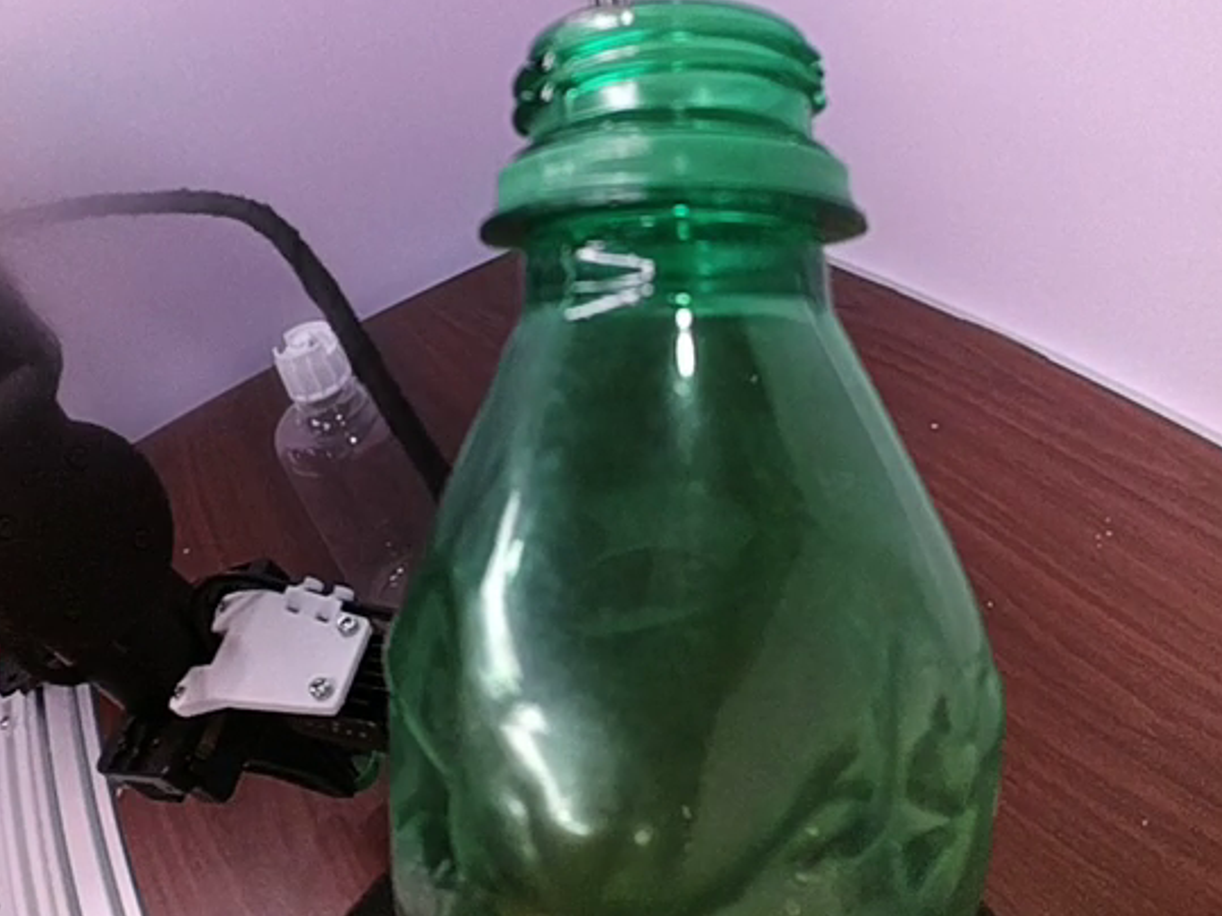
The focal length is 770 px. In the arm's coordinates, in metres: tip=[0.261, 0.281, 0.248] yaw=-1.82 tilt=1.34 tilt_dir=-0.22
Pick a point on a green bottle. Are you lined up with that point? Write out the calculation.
Green bottle: pixel (697, 694)
Going straight down, the gripper lands at: (667, 842)
Offset right in the image ≈ 0.008 m
Offset up in the image ≈ -0.011 m, after correcting for the viewing angle (in raw pixels, the point is above the landing spot)
Image right, in the arm's axes = (cos(yaw), sin(yaw)) = (cos(-1.82), sin(-1.82)) = (-0.247, -0.969)
Image up, in the arm's axes = (-sin(yaw), cos(yaw)) = (0.969, -0.247)
Move = offset right × image right + offset up × image up = 0.008 × (-0.247, -0.969) + (-0.011) × (0.969, -0.247) = (-0.013, -0.005) m
New position = tip + move = (0.261, 0.281) + (-0.013, -0.005) = (0.248, 0.276) m
Length of the move = √((-0.013)² + (-0.005)²) = 0.014 m
Lined up (within 0.02 m)? 0.014 < 0.02, so yes
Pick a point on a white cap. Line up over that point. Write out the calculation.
White cap: pixel (314, 368)
Going straight down, the gripper lands at: (667, 842)
Offset right in the image ≈ -0.164 m
Offset up in the image ≈ 0.236 m
Image right, in the arm's axes = (cos(yaw), sin(yaw)) = (cos(-1.82), sin(-1.82)) = (-0.247, -0.969)
Image up, in the arm's axes = (-sin(yaw), cos(yaw)) = (0.969, -0.247)
Move = offset right × image right + offset up × image up = -0.164 × (-0.247, -0.969) + 0.236 × (0.969, -0.247) = (0.269, 0.101) m
New position = tip + move = (0.261, 0.281) + (0.269, 0.101) = (0.530, 0.382) m
Length of the move = √(0.269² + 0.101²) = 0.287 m
Lined up to begin with (within 0.02 m)? 0.287 ≥ 0.02, so no
